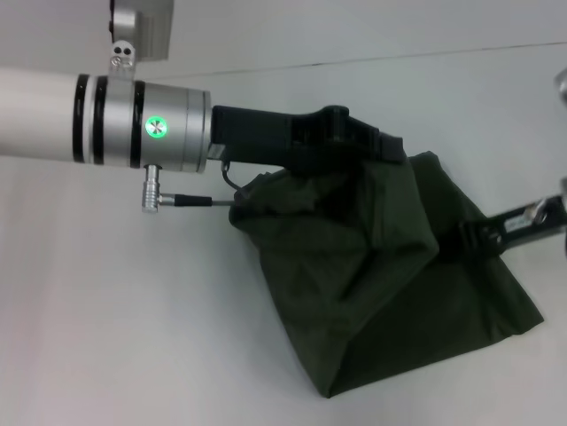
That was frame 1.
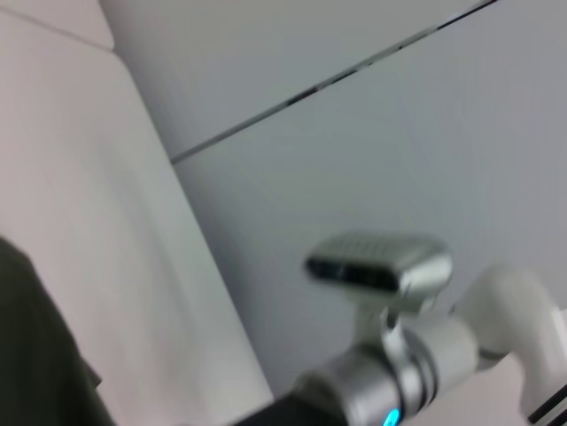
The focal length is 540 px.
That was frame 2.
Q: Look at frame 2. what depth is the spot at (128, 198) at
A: About 53.8 cm
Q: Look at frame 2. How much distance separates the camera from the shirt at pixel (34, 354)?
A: About 32.6 cm
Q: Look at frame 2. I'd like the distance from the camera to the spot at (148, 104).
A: About 69.2 cm
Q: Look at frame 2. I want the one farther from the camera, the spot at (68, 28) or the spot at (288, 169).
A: The spot at (288, 169)
